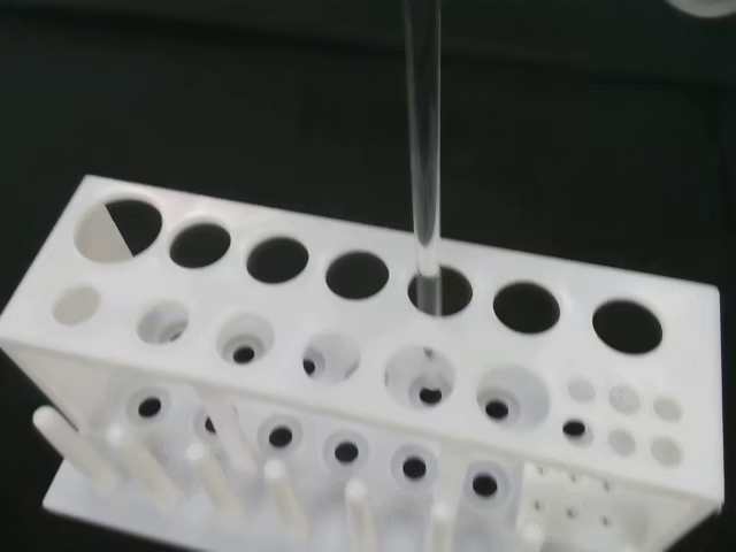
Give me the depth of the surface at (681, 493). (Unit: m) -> 0.195 m
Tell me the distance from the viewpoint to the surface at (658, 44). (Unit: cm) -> 43.2 cm
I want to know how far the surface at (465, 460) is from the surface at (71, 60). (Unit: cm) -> 35.9 cm
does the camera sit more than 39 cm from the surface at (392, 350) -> No
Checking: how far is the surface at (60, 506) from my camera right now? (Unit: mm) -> 281 mm
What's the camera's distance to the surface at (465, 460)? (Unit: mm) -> 217 mm
